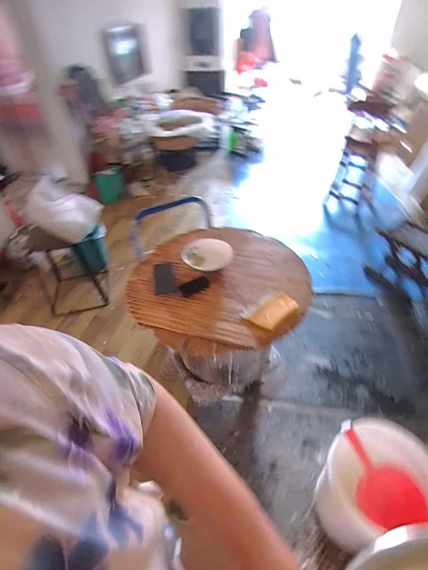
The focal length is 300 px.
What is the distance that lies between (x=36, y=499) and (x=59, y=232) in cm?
192.3

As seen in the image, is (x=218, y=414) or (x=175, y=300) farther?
(x=218, y=414)

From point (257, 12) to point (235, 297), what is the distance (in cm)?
211.6

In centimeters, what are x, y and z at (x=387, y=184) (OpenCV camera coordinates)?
(124.5, -72.1, 218.0)

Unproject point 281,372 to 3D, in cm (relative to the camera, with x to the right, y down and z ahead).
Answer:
(33.7, 43.5, 151.9)

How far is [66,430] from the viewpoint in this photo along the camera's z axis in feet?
0.639

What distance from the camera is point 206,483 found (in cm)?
34.0

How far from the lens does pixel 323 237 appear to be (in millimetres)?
2287

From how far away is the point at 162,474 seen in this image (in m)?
0.343

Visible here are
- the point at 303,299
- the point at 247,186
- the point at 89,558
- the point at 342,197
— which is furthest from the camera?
the point at 247,186

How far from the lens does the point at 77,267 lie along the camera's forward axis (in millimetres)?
2462

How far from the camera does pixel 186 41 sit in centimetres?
205.8

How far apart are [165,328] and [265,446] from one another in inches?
28.65

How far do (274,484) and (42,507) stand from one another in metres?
1.253

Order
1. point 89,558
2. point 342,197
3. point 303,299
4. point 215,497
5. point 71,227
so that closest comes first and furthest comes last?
point 89,558 < point 215,497 < point 303,299 < point 71,227 < point 342,197

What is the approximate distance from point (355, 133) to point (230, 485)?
2279 mm

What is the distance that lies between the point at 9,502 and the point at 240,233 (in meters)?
1.212

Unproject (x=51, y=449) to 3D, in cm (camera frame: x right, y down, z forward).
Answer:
(-9.7, 9.8, 18.1)

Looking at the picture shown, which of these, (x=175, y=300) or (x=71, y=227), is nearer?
(x=175, y=300)

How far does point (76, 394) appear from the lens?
21.2cm

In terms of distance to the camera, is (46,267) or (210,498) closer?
(210,498)

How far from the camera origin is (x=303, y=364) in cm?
153.2

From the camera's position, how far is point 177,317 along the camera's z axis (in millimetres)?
1008
